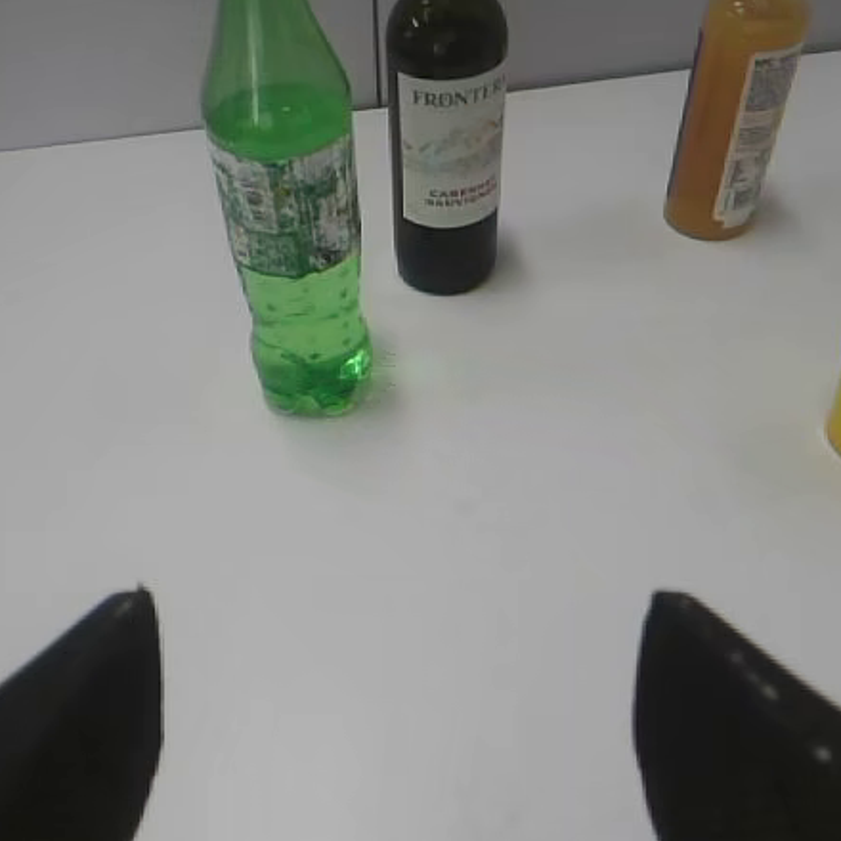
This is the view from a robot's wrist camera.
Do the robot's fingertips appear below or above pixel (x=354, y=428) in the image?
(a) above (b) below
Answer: (b) below
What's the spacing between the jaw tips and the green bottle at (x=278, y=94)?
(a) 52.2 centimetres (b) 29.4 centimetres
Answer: (b) 29.4 centimetres
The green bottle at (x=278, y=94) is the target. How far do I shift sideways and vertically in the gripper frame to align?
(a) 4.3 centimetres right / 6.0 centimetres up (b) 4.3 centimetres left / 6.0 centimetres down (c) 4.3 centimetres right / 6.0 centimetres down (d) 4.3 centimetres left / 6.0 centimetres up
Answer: (d) 4.3 centimetres left / 6.0 centimetres up
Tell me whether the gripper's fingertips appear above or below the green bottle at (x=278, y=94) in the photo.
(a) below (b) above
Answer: (a) below
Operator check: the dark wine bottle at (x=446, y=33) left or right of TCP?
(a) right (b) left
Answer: (a) right
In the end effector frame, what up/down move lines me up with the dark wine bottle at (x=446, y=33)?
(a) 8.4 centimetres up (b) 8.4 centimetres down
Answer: (a) 8.4 centimetres up
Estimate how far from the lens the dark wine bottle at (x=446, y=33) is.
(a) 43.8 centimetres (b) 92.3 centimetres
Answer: (a) 43.8 centimetres
